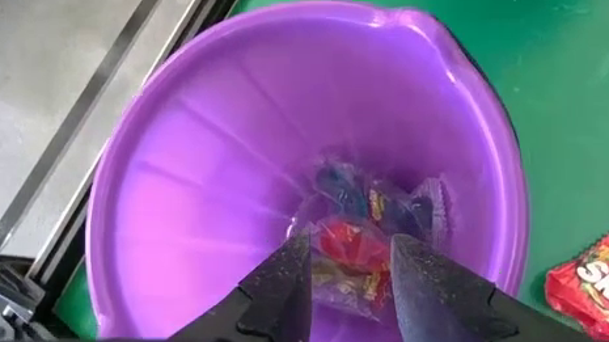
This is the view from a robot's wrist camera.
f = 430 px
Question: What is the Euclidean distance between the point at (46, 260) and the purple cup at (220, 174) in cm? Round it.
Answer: approx. 20 cm

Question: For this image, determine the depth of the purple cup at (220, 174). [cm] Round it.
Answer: approx. 23 cm

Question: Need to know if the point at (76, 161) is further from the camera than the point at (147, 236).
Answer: yes

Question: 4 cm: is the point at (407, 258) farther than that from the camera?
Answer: yes

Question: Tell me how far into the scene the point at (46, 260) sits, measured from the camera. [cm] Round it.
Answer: approx. 33 cm

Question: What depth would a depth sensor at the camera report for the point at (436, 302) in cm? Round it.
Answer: approx. 7 cm

